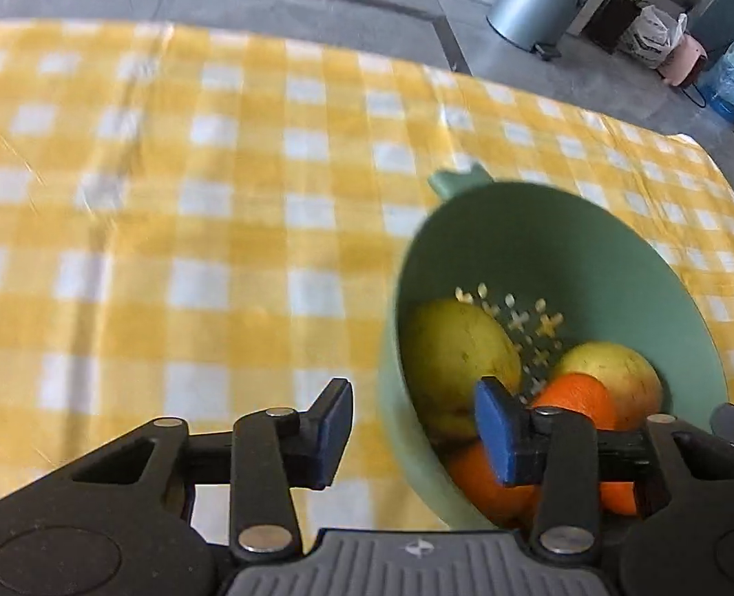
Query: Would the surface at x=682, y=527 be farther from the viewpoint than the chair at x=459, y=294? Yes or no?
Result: Not in frame.
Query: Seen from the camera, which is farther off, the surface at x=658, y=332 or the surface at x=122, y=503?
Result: The surface at x=658, y=332.
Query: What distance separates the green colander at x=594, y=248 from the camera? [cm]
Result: 27.1 centimeters.
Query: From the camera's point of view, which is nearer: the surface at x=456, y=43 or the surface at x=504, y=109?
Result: The surface at x=504, y=109.
